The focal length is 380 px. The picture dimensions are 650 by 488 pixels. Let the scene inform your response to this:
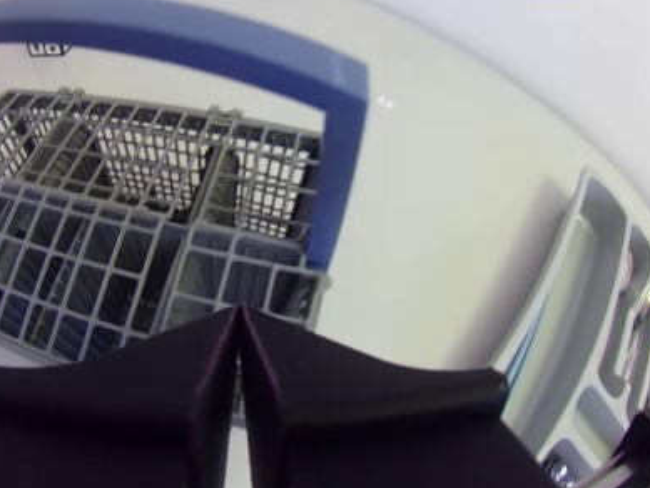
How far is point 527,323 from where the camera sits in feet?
0.856

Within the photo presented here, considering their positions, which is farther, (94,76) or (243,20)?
(94,76)

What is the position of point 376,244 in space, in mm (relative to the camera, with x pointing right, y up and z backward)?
(44, -1, -318)

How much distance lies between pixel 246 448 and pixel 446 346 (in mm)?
167

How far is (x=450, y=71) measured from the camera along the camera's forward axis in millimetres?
501

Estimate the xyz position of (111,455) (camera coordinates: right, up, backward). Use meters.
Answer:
(-0.023, -0.025, -0.034)

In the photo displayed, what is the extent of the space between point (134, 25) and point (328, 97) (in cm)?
4.9

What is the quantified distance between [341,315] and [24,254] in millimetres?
213

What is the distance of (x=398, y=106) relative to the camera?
16.64 inches

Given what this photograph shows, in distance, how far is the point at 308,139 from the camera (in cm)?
19.1

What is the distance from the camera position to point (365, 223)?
1.069 feet

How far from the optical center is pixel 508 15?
479 mm

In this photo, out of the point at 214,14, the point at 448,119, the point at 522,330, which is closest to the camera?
the point at 214,14

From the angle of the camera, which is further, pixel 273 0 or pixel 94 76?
pixel 273 0

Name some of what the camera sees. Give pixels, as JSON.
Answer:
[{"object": "basket", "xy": [109, 251]}]

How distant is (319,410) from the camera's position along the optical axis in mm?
41

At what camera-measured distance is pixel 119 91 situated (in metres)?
0.345

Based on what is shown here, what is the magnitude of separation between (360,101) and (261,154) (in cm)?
10.8
